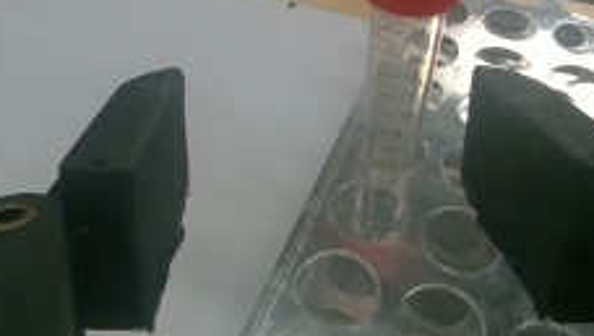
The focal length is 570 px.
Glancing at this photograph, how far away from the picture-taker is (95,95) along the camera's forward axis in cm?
27.0

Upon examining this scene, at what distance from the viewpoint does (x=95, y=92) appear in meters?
0.270

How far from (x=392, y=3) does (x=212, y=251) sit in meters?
0.134

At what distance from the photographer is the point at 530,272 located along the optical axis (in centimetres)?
8.8

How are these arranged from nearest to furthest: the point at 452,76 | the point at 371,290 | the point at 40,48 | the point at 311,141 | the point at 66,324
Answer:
the point at 66,324 < the point at 371,290 < the point at 452,76 < the point at 311,141 < the point at 40,48

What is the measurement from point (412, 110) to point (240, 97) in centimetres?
14.4

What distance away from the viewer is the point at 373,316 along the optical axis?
0.421 ft

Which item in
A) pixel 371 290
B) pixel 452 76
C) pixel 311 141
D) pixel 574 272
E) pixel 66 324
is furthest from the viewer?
pixel 311 141

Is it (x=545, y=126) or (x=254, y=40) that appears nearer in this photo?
(x=545, y=126)

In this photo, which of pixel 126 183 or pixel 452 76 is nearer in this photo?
pixel 126 183

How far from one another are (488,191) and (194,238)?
0.146m

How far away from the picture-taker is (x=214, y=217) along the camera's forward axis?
22.9 cm

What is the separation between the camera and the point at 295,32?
30.4cm

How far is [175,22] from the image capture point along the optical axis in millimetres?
306

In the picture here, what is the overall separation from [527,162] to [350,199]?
0.067m

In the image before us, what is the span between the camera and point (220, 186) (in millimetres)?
238

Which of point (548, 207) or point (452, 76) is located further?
point (452, 76)

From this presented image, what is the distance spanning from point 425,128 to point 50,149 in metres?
0.169

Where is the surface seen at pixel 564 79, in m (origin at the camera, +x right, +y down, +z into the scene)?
(0.084, -0.028, 0.178)

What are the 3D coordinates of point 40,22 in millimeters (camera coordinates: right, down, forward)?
(-142, -81, 303)

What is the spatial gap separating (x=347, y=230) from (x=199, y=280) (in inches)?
3.48

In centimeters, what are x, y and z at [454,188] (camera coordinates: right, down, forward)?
(4.1, 0.5, 15.0)

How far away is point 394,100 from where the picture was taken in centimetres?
13.9
